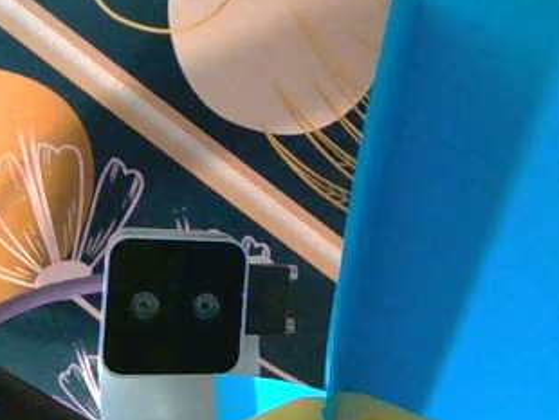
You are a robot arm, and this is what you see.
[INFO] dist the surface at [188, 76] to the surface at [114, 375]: 59 cm
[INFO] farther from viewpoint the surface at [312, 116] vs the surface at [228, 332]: The surface at [312, 116]
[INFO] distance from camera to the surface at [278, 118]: 78 cm
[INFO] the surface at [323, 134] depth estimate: 79 cm
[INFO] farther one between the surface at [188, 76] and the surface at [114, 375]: The surface at [188, 76]
